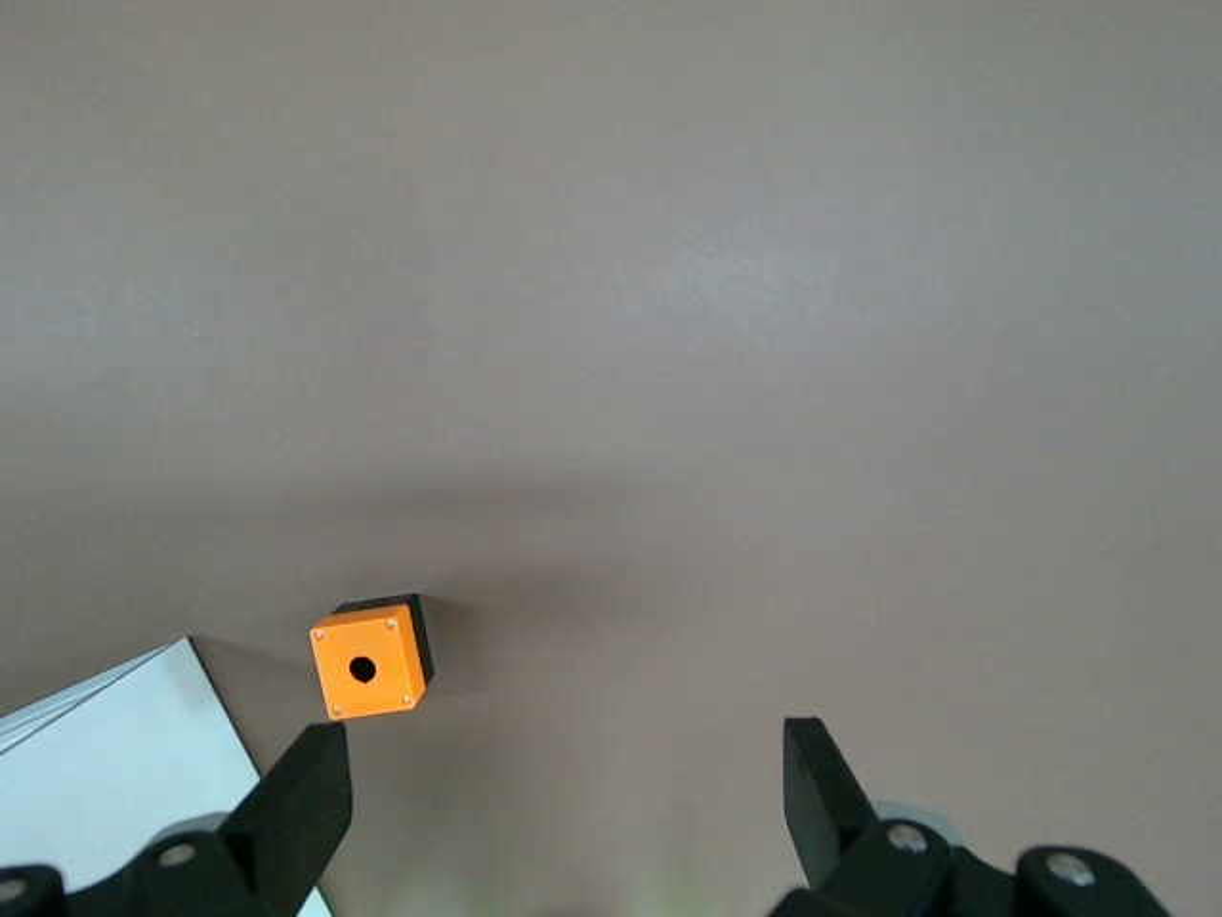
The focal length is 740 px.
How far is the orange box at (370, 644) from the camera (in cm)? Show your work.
True size ~ 8.9 cm
Edge pixels: (362, 602), (383, 711)
Size in pixels = sqrt((383 - 362)**2 + (711 - 602)**2) = 111 px
Distance from the camera = focal length * true size / size in pixels = 740 * 8.9 / 111 = 59.3 cm
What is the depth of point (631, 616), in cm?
63.6
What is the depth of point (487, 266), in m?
0.598
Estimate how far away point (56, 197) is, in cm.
59.8
